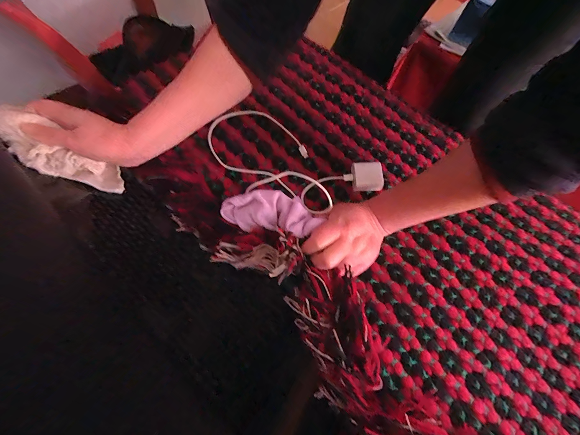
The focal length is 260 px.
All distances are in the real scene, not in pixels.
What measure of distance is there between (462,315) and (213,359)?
322 millimetres

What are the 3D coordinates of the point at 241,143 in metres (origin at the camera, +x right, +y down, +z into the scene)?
(-0.082, -0.124, 0.435)

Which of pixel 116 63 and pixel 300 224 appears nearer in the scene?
pixel 300 224

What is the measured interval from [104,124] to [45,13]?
485 mm

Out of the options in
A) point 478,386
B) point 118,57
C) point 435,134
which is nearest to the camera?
point 478,386

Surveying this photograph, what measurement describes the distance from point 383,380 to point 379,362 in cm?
1.8

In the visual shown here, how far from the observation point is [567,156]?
211 mm

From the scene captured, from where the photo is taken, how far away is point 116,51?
0.622 meters

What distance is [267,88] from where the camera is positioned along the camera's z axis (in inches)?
18.37

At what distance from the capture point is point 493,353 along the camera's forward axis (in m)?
0.321

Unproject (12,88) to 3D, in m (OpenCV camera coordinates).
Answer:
(-0.690, -0.322, 0.645)

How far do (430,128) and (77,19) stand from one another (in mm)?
841

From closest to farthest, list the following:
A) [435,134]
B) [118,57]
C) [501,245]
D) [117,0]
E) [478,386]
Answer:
[478,386]
[501,245]
[435,134]
[118,57]
[117,0]

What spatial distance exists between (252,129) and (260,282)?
0.258 m

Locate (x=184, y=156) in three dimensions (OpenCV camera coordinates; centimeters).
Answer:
(-16.6, -9.6, 40.9)

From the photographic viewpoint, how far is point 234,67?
32.9 cm

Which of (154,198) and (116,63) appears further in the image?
(116,63)

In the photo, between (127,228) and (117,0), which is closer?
(127,228)

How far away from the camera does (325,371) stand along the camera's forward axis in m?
0.304

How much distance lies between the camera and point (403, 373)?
0.299 meters

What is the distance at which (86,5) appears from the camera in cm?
62.9

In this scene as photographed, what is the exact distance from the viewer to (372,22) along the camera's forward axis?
46.5cm

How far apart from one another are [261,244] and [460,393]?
28.9 centimetres
